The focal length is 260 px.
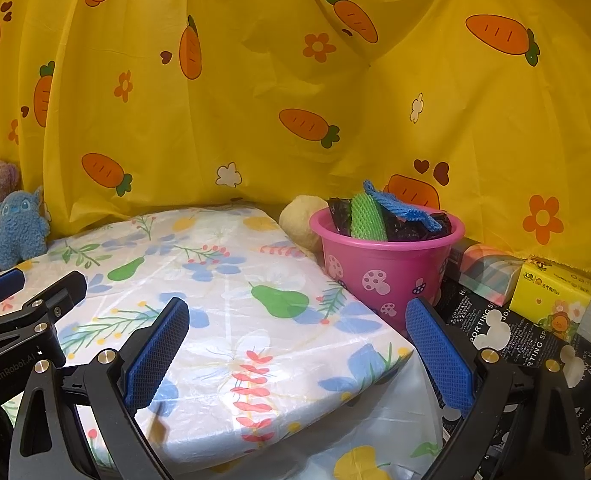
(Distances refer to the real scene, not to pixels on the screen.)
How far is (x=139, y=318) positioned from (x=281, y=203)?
48.4cm

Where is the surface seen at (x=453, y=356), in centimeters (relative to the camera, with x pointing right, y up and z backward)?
(5.2, -3.9, -6.9)

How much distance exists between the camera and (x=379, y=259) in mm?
307

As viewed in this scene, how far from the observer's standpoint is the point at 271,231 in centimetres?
54.0

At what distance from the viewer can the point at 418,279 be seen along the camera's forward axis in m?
0.313

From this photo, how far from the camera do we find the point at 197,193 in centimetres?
60.7

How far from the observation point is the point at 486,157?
385mm

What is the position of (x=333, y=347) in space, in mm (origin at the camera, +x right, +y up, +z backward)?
(39, -111, -255)

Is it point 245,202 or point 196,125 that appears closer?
point 196,125

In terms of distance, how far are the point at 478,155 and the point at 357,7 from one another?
16.56 inches

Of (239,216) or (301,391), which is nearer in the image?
(301,391)

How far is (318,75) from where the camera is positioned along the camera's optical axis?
1.942ft

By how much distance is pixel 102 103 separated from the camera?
1.567 feet

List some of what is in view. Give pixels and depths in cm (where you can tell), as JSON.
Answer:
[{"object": "cream plush ball", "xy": [298, 220], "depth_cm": 59.6}, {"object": "yellow tissue pack", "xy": [555, 295]}, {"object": "blue plush", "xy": [18, 229]}, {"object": "blue net", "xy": [401, 208]}, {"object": "green foam net", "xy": [366, 218]}]

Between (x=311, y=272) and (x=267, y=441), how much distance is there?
255 mm

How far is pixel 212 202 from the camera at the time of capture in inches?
25.52

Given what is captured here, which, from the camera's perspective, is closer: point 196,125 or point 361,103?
point 196,125

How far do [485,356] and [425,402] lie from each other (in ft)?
0.773
